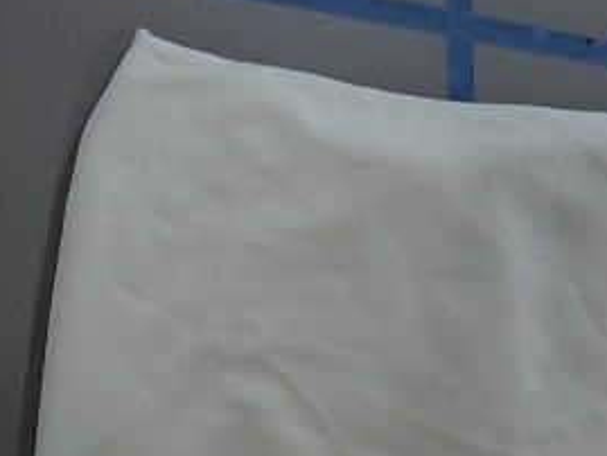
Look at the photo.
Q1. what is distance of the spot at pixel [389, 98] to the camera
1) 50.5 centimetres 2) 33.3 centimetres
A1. 2) 33.3 centimetres

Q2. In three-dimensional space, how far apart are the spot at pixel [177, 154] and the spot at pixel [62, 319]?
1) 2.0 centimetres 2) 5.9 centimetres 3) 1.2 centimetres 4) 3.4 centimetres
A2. 2) 5.9 centimetres

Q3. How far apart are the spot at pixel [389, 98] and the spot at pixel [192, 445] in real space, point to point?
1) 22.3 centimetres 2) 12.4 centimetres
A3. 2) 12.4 centimetres

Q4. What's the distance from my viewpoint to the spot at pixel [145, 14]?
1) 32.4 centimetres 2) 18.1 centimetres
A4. 1) 32.4 centimetres

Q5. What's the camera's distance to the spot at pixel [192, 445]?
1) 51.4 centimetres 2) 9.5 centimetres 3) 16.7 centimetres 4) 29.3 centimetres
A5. 4) 29.3 centimetres

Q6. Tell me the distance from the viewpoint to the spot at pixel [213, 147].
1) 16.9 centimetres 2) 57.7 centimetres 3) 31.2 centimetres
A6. 3) 31.2 centimetres

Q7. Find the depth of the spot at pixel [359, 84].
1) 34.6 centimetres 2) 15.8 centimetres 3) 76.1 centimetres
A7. 1) 34.6 centimetres

